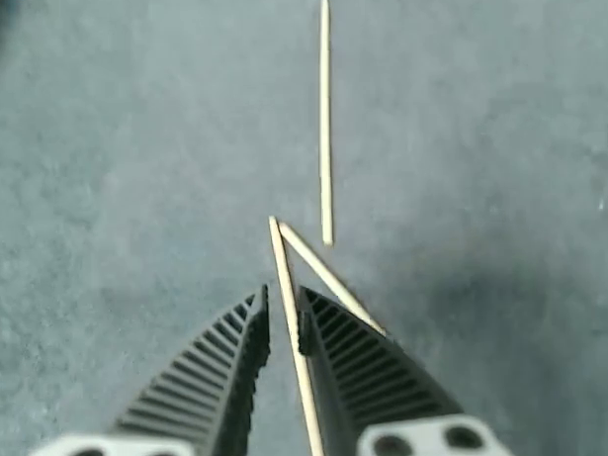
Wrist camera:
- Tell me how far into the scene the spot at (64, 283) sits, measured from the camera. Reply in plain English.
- The spot at (64, 283) lies at roughly 0.277 m from the camera.
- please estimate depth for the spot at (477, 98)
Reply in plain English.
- Looking through the camera, the spot at (477, 98) is about 0.270 m away.
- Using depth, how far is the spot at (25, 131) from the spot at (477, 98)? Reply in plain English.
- A string stretched from the spot at (25, 131) to the spot at (477, 98) would measure 0.319 m.
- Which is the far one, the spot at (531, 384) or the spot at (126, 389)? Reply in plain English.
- Seen from the camera, of the spot at (531, 384) and the spot at (126, 389) the further one is the spot at (126, 389).
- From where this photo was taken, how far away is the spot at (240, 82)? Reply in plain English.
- In this image, the depth of the spot at (240, 82) is roughly 0.311 m.
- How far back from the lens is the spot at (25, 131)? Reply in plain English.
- Measured from the camera, the spot at (25, 131) is 0.334 m away.
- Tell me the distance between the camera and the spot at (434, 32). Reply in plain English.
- The range from the camera to the spot at (434, 32) is 0.295 m.
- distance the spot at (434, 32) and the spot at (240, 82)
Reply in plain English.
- The straight-line distance between the spot at (434, 32) and the spot at (240, 82) is 0.134 m.
